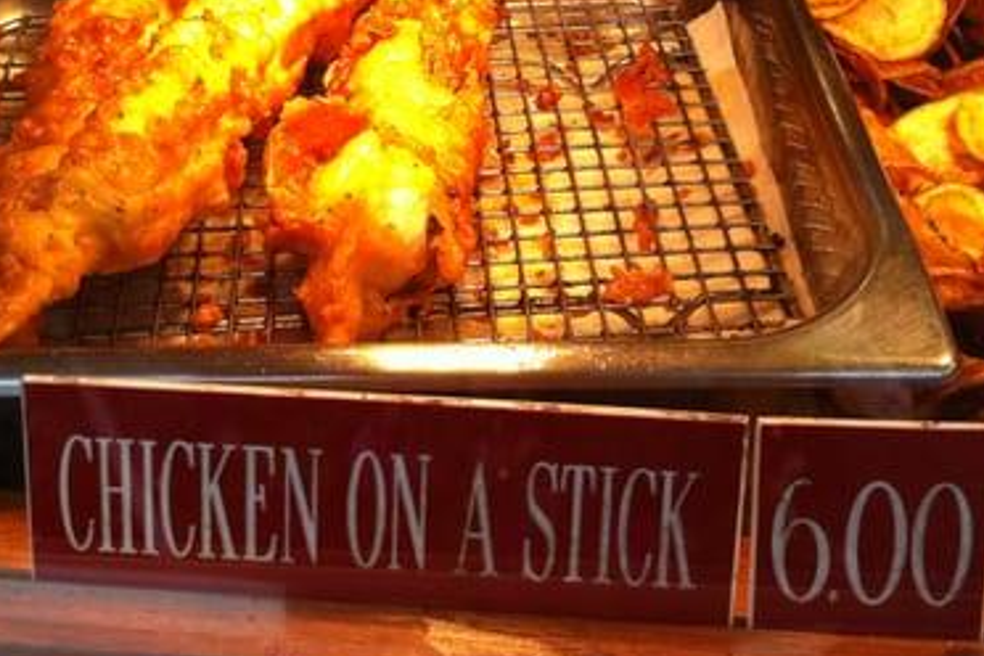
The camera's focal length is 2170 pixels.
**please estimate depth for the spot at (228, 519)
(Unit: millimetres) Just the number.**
559

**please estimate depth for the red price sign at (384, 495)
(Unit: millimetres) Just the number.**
555

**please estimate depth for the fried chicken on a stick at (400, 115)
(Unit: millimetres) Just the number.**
695

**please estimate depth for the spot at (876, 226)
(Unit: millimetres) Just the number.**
666

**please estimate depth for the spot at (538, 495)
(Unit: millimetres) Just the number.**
553

